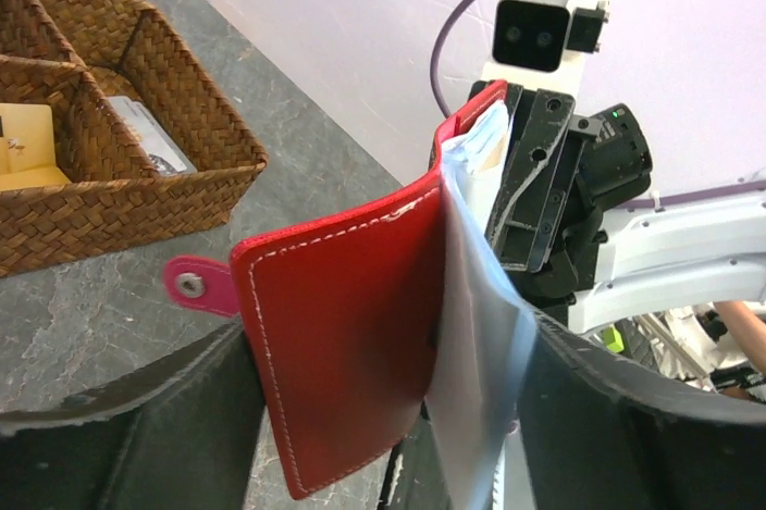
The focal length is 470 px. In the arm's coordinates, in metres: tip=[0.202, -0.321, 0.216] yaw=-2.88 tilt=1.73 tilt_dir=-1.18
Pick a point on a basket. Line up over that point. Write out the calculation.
Basket: pixel (4, 233)
Where the gripper would land: below the image
Error right in the image ~ -0.132 m
Error up in the image ~ 0.088 m
Image right, in the arm's axes = (cos(yaw), sin(yaw)) = (cos(-2.88), sin(-2.88)) = (-0.966, -0.259)
Image up, in the arm's axes = (-sin(yaw), cos(yaw)) = (0.259, -0.966)
Move = error right * image right + error up * image up = -0.132 * (-0.966, -0.259) + 0.088 * (0.259, -0.966) = (0.150, -0.051) m
New position = tip + move = (0.202, -0.321) + (0.150, -0.051) = (0.352, -0.372) m
Distance to move = sqrt(0.150**2 + (-0.051)**2) = 0.158 m
Lined up to begin with (within 0.02 m)? 0.158 >= 0.02, so no
